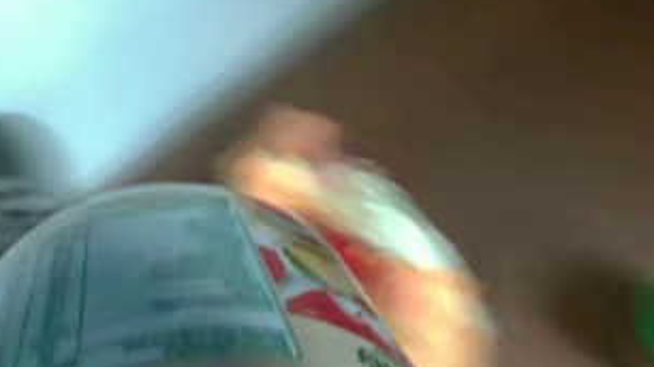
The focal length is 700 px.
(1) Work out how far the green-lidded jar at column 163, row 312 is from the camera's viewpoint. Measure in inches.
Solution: about 3 inches
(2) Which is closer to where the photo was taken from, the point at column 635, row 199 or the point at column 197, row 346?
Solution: the point at column 197, row 346
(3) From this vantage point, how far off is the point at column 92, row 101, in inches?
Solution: about 24 inches
